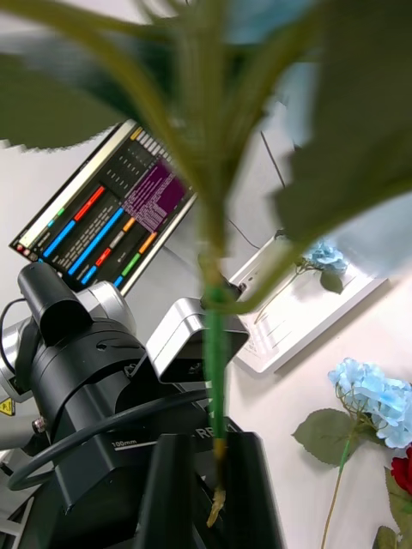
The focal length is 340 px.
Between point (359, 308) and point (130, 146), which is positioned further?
point (130, 146)

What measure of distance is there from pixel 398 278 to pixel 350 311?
0.11 metres

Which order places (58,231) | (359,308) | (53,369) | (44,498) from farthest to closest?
(58,231)
(359,308)
(53,369)
(44,498)

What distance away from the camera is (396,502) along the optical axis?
409 mm

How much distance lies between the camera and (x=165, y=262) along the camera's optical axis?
239.7cm

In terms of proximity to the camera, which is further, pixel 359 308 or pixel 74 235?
pixel 74 235

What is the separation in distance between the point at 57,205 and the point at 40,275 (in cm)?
168.5

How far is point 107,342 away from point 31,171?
2164mm

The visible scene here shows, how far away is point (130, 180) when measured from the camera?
191.1 cm

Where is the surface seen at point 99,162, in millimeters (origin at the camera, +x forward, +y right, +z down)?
(1873, -571, -632)

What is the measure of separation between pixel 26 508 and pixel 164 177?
3.40 metres

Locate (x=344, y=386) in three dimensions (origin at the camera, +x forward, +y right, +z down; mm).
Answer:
(500, 213, 165)

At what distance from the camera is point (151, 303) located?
2524 millimetres

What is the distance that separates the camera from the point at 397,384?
48.5cm

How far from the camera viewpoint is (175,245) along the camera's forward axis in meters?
2.36

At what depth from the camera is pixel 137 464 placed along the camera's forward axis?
0.15 m

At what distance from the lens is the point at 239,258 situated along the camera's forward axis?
2481 millimetres

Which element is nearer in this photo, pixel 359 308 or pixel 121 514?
pixel 121 514

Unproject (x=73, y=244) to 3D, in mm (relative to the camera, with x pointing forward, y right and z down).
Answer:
(1817, -692, -171)

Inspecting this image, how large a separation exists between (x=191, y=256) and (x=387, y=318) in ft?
6.14

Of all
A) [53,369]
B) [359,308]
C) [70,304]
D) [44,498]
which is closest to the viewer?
[44,498]

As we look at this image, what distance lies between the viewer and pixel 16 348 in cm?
25.5

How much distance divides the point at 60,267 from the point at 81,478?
1802mm
